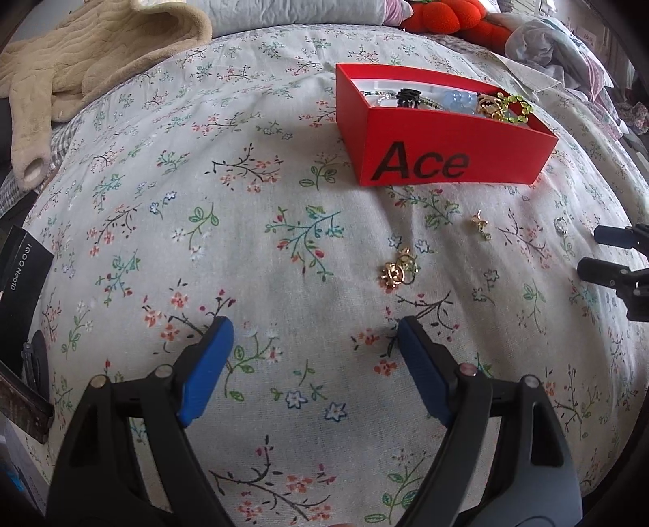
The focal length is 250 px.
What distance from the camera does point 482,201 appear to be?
0.14 m

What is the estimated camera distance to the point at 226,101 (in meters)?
0.24

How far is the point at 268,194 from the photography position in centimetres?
16.0

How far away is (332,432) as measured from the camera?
0.282 ft

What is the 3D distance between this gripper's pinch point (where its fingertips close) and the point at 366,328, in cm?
3.1

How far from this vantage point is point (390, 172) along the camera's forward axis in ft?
0.48

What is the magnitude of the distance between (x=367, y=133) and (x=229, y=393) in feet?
0.48

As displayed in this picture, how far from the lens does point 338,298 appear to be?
12.3cm

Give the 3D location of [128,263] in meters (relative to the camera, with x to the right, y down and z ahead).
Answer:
(-0.124, 0.005, 0.134)

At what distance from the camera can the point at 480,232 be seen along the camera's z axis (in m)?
0.13

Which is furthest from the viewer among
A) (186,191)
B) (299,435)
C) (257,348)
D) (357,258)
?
(186,191)

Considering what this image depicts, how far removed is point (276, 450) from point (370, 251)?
11.3 cm

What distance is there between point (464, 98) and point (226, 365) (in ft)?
0.86

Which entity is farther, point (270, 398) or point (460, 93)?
point (460, 93)

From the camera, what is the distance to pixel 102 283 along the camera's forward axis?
126mm

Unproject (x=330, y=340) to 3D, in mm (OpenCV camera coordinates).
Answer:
(8, 39, 111)

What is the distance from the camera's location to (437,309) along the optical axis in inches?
4.60

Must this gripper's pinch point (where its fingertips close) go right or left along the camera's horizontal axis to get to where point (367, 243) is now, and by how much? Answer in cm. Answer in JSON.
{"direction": "right", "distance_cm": 3.1}

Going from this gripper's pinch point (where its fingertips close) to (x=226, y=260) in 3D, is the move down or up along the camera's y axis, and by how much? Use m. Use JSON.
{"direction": "up", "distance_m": 0.032}

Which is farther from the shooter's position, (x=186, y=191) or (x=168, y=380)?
(x=186, y=191)

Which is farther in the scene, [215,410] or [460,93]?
[460,93]

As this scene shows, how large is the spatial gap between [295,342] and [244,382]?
31mm

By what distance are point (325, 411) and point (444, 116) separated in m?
0.16

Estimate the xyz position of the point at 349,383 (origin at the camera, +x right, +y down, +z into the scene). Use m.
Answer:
(0.016, 0.056, 0.098)

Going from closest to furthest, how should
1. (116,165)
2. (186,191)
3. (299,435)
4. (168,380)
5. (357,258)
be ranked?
(168,380), (299,435), (357,258), (186,191), (116,165)

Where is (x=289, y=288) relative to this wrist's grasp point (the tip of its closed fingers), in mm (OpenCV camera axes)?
(-12, -18, -3)

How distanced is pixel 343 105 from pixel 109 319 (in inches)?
8.52
